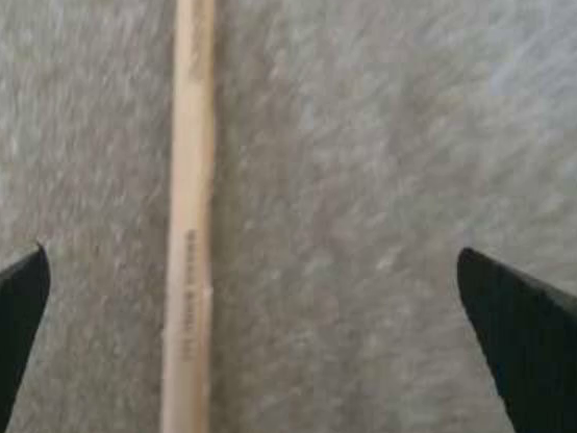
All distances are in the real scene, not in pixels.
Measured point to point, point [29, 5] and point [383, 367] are 21.1 cm apart.
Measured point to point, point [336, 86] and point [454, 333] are 9.2 cm apart.
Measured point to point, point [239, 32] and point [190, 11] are 2.5 cm apart.
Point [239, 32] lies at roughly 24.0 cm from the camera.
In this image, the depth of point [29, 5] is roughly 24.3 cm.
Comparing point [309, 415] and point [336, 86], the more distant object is point [336, 86].
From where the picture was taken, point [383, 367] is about 19.6 cm away.
